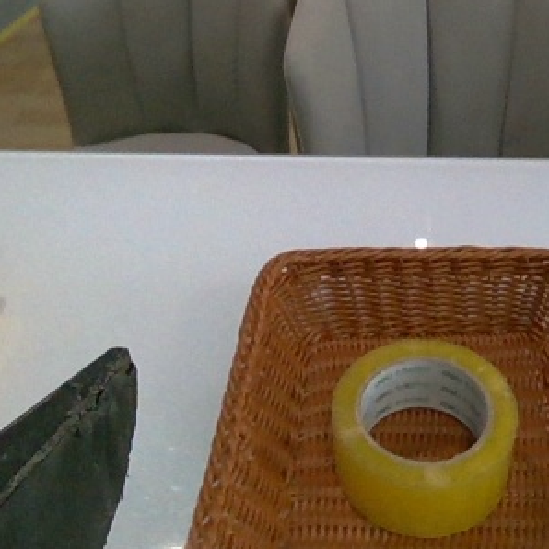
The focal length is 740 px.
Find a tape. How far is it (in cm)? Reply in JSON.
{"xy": [413, 498], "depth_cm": 40.4}
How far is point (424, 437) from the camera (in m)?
0.486
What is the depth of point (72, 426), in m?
0.081
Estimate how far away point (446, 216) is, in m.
0.733
